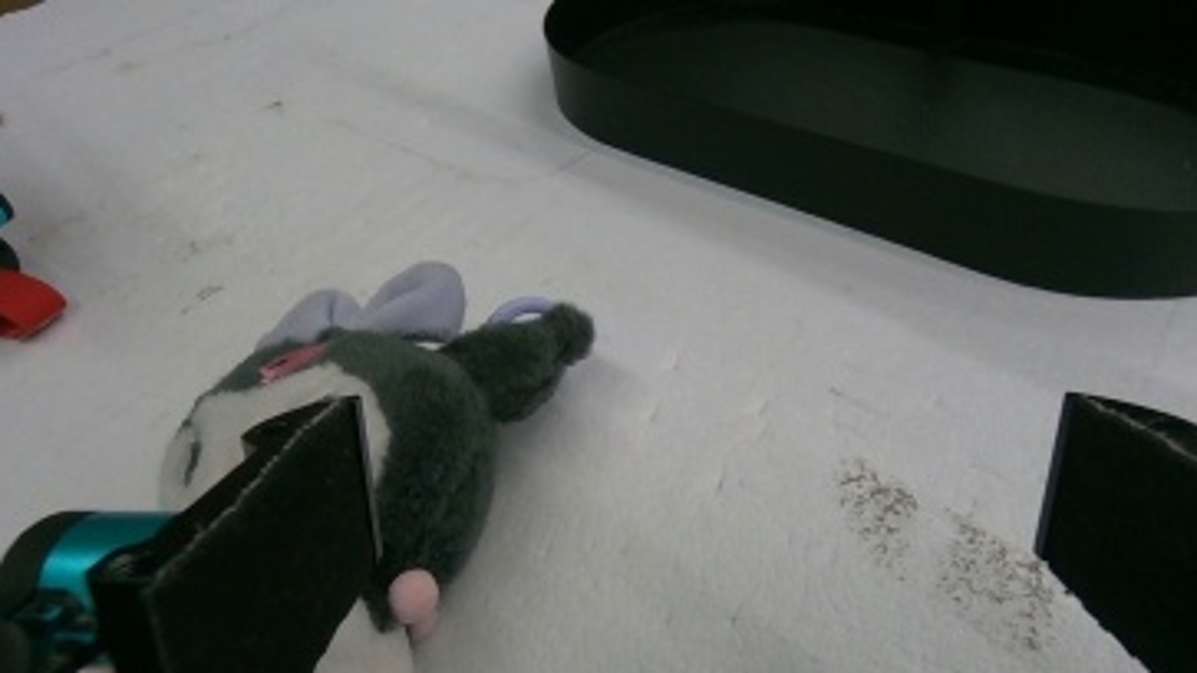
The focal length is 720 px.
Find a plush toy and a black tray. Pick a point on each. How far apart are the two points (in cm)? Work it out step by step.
Plush toy: pixel (443, 381), depth ≈ 14.0 cm
Black tray: pixel (1073, 140), depth ≈ 26.2 cm
Offset in the image plane ≈ 22.0 cm
Depth offset = 26.2 - 14.0 = 12.2 cm
Total distance = √(offset in the image plane² + depth offset²) = √(22.0² + 12.2²) = 25.2 cm
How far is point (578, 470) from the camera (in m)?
0.179
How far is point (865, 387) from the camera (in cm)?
19.0
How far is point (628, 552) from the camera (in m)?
0.162
